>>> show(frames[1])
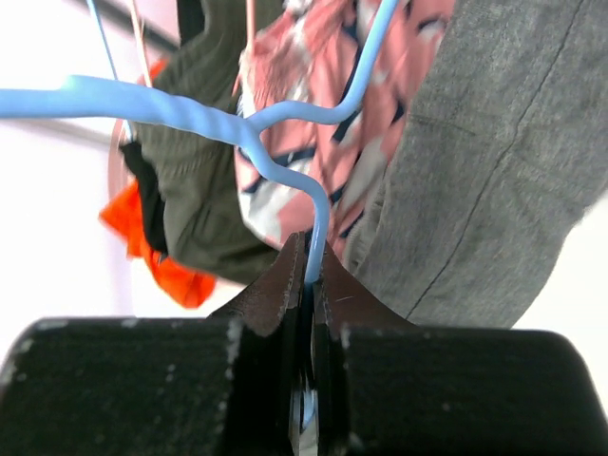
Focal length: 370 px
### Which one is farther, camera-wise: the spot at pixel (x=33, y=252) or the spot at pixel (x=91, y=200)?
spot at pixel (x=91, y=200)

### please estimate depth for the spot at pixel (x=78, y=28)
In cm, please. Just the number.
56.8

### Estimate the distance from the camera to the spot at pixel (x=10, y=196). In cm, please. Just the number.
75.3

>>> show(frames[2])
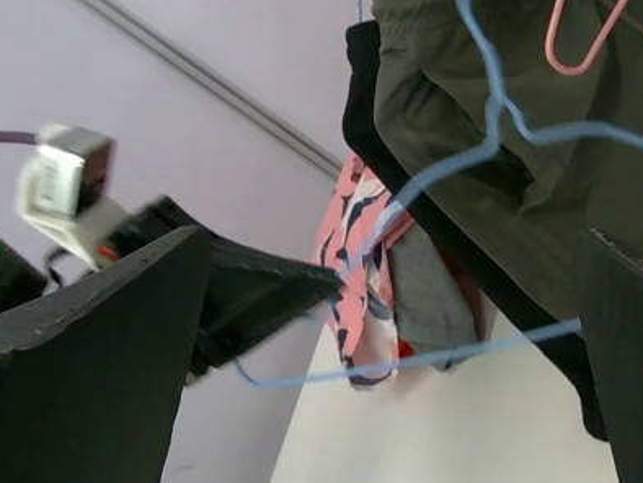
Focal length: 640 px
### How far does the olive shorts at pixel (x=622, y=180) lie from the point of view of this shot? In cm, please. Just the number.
54.0

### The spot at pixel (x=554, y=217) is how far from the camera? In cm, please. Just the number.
51.4

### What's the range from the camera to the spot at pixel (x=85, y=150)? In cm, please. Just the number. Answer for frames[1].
91.0

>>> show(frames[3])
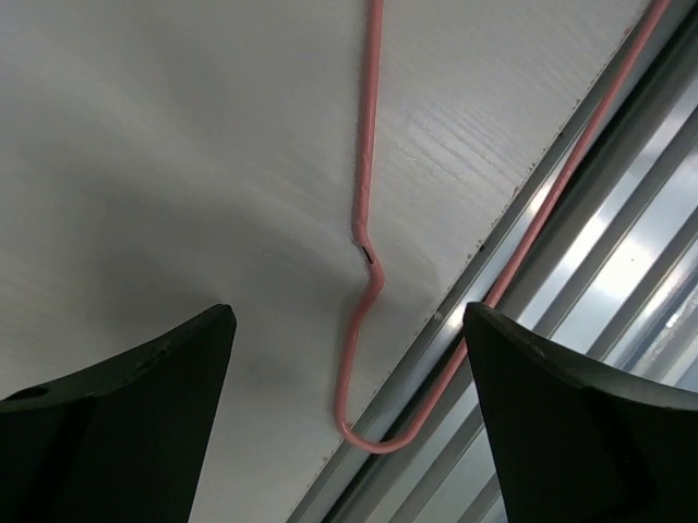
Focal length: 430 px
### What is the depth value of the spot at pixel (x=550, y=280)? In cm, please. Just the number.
16.9

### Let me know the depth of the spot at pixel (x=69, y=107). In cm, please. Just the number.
13.2

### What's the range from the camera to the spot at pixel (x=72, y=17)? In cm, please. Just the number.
12.7

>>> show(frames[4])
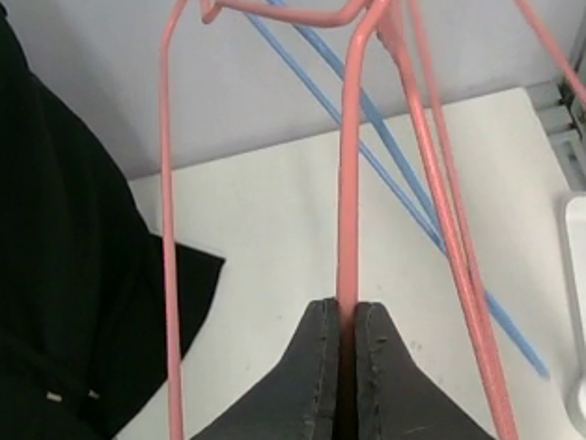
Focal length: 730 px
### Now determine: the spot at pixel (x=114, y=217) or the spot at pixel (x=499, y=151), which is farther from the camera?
spot at pixel (x=499, y=151)

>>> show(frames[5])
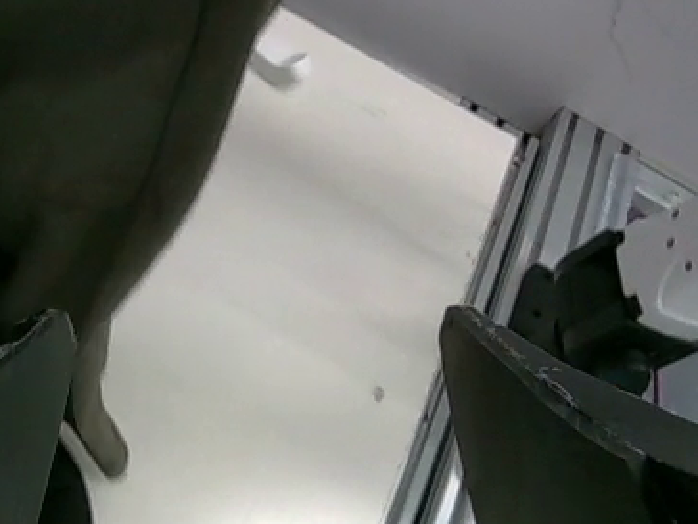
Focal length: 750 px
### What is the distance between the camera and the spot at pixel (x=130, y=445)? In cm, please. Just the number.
45.3

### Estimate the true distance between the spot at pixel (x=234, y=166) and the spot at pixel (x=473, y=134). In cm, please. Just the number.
24.1

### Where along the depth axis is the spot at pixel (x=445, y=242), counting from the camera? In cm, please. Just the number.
63.3

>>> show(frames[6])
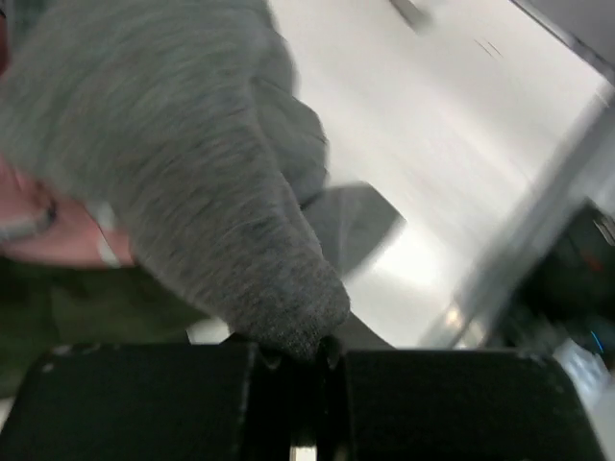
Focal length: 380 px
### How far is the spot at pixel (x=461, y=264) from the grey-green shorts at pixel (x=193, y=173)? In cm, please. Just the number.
32.4

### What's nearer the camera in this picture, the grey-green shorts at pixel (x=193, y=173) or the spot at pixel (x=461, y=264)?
grey-green shorts at pixel (x=193, y=173)

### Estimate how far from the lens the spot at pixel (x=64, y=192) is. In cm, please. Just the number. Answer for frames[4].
50.5

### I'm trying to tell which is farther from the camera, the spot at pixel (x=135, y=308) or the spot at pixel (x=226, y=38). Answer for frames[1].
spot at pixel (x=135, y=308)

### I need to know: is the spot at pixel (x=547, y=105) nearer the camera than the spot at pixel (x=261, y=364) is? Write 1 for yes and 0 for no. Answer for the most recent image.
0

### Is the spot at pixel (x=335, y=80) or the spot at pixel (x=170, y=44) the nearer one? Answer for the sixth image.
spot at pixel (x=170, y=44)

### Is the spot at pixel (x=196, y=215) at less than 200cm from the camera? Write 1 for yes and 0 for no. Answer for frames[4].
1

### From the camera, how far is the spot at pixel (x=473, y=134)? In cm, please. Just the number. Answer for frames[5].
71.3

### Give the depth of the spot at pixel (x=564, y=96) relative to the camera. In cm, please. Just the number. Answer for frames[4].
70.9

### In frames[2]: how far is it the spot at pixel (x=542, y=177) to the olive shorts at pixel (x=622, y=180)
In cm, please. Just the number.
10.8

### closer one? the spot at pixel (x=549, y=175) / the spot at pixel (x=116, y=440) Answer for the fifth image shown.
spot at pixel (x=116, y=440)

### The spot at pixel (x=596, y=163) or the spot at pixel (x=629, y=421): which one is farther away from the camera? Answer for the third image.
spot at pixel (x=596, y=163)

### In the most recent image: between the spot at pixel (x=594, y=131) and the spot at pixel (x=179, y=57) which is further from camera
spot at pixel (x=594, y=131)

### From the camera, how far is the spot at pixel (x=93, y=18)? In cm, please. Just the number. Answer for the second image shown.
104.6

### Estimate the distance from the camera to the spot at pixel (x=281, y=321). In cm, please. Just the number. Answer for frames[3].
15.8

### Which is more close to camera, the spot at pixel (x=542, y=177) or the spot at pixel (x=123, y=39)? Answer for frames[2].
spot at pixel (x=542, y=177)

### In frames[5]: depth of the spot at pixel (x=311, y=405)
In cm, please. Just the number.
51.3

